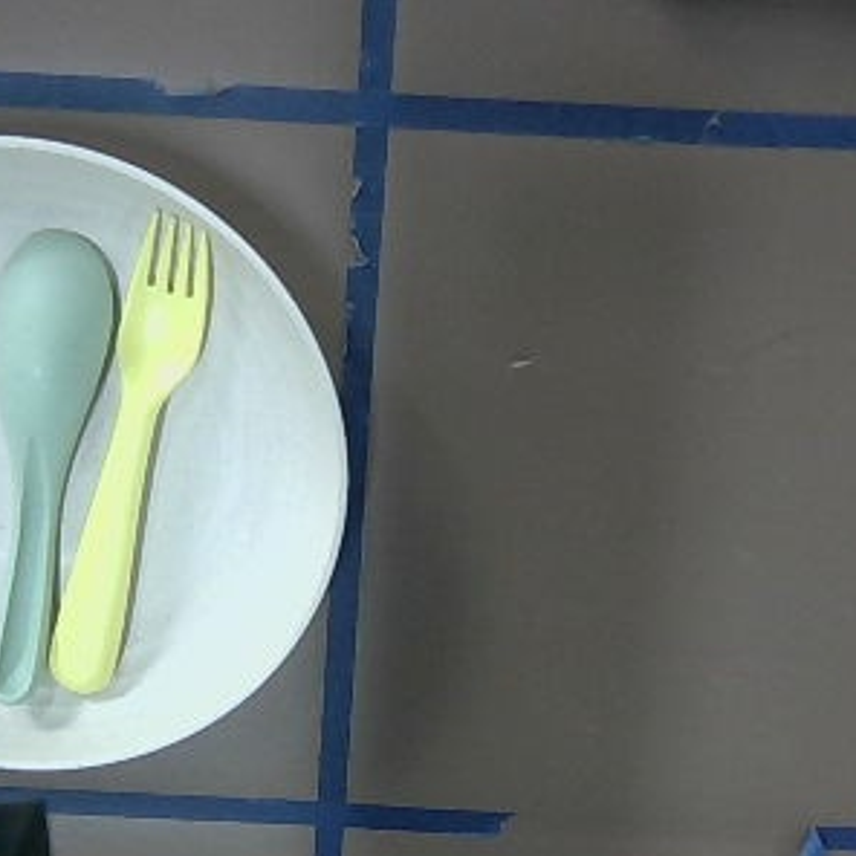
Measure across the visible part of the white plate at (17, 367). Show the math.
Actual size: about 19.8 cm
Endpoints: (17, 137), (17, 767)
Apparent size = 767 - 137 = 630 px
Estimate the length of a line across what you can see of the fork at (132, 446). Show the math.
Actual size: about 15.5 cm
Endpoints: (72, 690), (188, 225)
Apparent size = sqrt((188 - 72)^2 + (690 - 225)^2) = 479 px
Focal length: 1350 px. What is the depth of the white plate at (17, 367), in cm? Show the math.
Depth = focal length * actual size / apparent size = 1350 * 19.8 / 630 = 42.4 cm
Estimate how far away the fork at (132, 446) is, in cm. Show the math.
Depth = focal length * actual size / apparent size = 1350 * 15.5 / 479 = 43.7 cm
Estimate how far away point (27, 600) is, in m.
0.432
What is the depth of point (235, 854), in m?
0.479
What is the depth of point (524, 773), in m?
0.468
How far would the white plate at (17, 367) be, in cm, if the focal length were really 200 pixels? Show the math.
Depth = focal length * actual size / apparent size = 200 * 19.8 / 630 = 6.3 cm
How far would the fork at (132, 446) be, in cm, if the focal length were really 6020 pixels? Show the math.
Depth = focal length * actual size / apparent size = 6020 * 15.5 / 479 = 194.8 cm
